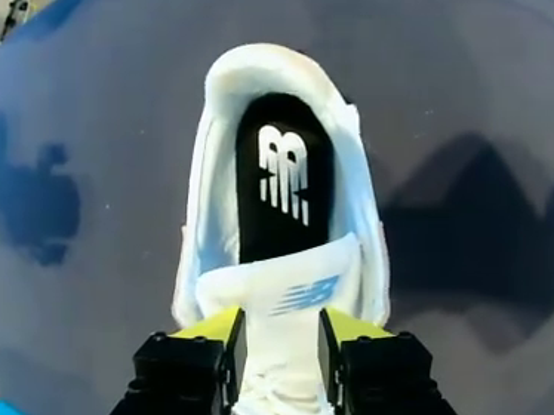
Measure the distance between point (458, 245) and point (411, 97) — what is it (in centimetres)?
11.6

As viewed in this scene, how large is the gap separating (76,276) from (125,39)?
0.248 m

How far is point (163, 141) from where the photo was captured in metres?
0.248

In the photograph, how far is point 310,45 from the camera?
223mm

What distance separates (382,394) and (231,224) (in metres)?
0.136

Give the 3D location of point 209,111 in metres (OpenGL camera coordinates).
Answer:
(-0.032, 0.044, -0.139)

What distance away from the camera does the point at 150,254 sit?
0.251 meters

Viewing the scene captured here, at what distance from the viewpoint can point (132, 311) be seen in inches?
10.10

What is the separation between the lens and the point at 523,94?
18.8 centimetres

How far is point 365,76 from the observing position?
8.49 inches

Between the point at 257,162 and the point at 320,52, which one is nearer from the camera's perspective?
the point at 257,162

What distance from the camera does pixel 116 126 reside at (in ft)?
0.847

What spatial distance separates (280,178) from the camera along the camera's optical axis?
0.186 metres

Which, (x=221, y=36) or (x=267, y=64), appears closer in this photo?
(x=267, y=64)

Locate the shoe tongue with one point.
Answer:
(283, 309)

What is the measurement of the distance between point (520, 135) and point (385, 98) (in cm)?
12.0

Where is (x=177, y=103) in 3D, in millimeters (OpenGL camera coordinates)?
(-85, 87, -245)

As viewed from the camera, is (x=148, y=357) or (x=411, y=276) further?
(x=411, y=276)
